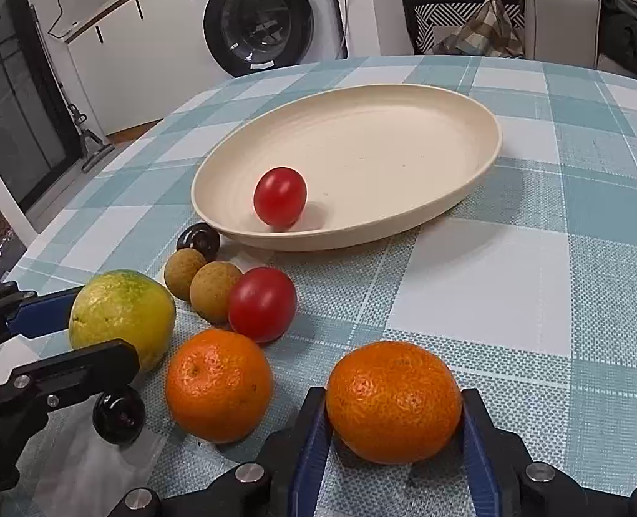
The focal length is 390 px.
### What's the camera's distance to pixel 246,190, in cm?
26.7 centimeters

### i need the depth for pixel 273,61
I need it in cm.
179.2 centimeters

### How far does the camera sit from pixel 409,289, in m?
0.168 meters

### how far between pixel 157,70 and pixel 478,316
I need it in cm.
259.2 centimeters

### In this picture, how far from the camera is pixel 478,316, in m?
0.148 meters

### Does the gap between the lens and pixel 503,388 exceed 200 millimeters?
no

